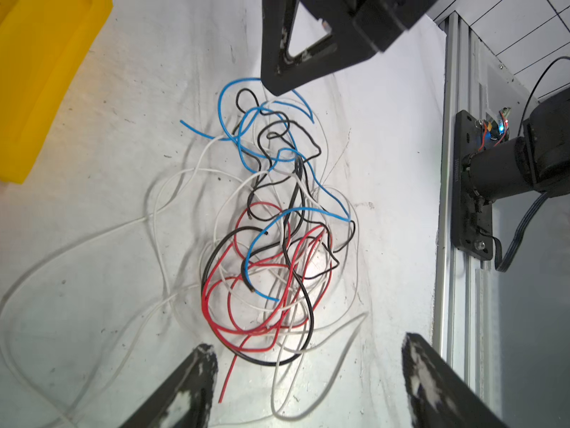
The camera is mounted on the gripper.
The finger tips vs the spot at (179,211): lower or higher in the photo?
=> lower
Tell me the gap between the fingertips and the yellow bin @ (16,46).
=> approx. 0.174 m
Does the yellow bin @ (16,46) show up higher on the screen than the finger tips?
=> yes
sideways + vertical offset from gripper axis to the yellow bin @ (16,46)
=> 0.125 m left, then 0.102 m up
